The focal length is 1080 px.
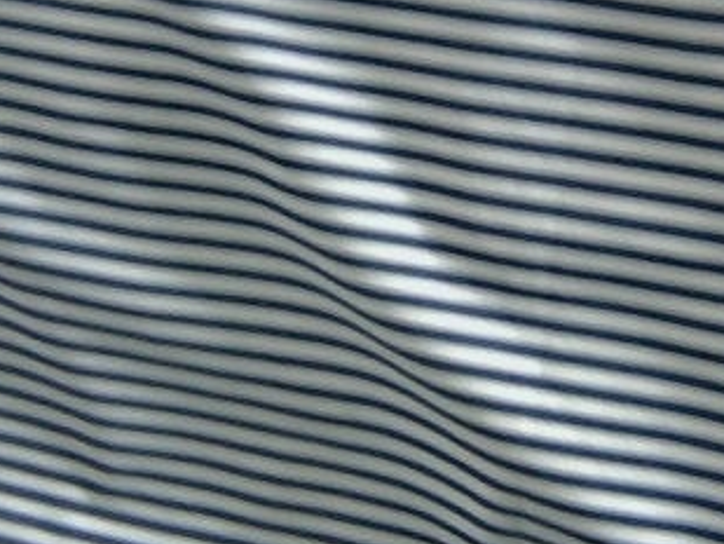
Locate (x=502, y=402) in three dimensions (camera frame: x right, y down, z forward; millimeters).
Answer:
(33, 30, 251)

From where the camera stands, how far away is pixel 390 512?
278mm

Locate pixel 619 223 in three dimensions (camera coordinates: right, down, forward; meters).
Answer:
(0.057, -0.010, 0.236)

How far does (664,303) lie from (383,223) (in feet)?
0.219

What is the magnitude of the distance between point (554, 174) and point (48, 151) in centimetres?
12.8

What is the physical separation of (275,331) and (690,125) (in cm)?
11.4

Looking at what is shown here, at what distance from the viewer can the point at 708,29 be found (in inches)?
8.61

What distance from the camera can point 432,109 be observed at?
0.244 m

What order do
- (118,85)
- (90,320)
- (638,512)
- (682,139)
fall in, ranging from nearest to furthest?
(682,139), (638,512), (118,85), (90,320)

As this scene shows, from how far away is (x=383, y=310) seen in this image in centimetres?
25.7

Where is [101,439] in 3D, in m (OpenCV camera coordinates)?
(-0.067, 0.043, 0.299)

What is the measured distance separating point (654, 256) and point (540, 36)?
55 millimetres

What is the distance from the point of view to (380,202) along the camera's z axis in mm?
252

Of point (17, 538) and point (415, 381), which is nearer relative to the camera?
point (415, 381)

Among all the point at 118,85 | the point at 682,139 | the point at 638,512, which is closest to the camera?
the point at 682,139

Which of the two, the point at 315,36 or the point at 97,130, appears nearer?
the point at 315,36

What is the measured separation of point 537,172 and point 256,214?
2.76 inches

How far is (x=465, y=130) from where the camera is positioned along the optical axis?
242 millimetres

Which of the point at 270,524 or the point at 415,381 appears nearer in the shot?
the point at 415,381

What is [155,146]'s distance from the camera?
0.271m

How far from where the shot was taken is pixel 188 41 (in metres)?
0.256

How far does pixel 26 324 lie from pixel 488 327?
0.408 feet

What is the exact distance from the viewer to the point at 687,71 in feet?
0.730
